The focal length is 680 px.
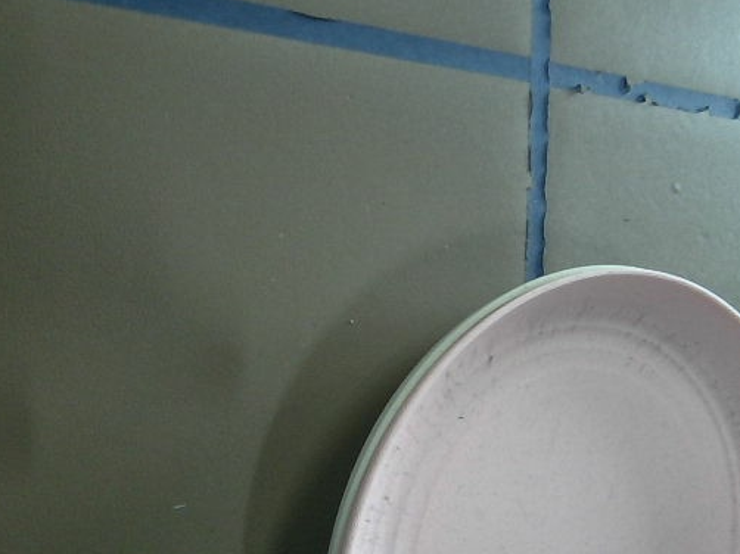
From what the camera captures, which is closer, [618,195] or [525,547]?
[525,547]

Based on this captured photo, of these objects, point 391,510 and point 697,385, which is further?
point 697,385

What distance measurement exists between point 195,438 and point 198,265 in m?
0.056

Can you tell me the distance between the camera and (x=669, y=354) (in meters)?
0.280

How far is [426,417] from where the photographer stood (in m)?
0.234

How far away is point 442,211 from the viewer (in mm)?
260

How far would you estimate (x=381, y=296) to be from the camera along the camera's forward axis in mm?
250

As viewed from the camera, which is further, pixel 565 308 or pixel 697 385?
pixel 697 385

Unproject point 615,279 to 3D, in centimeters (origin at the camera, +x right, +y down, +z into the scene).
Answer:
(9.2, 0.1, 25.2)

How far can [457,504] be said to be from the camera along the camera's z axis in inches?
9.74

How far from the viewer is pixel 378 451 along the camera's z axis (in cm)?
21.9

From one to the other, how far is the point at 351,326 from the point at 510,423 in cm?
7.2

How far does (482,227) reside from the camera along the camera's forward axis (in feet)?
0.878

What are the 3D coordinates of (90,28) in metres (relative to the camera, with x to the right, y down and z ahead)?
(-0.084, -0.075, 0.211)

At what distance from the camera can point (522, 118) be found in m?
0.274

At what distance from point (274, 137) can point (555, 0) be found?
13.5 cm

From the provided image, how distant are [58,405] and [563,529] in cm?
19.1

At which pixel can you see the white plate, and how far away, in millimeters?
(375, 448), 219 millimeters
